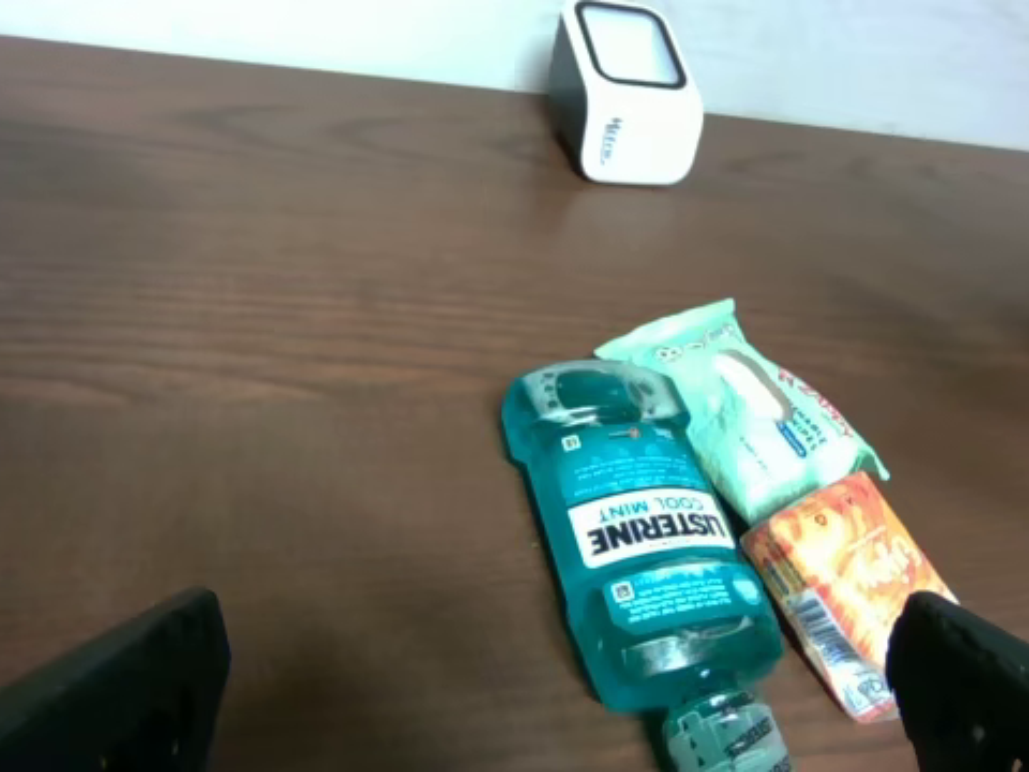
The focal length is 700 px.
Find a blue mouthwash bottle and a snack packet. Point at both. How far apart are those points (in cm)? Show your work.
Blue mouthwash bottle: at (669, 612), depth ≈ 21.1 cm
Snack packet: at (841, 565), depth ≈ 23.7 cm
Difference across the image ≈ 6.4 cm
Depth difference = 23.7 - 21.1 = 2.6 cm
Distance = sqrt(difference across the image^2 + depth difference^2) = sqrt(6.4^2 + 2.6^2) = 6.9 cm
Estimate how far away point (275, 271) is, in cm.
34.8
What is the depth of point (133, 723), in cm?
8.0
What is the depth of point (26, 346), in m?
0.280
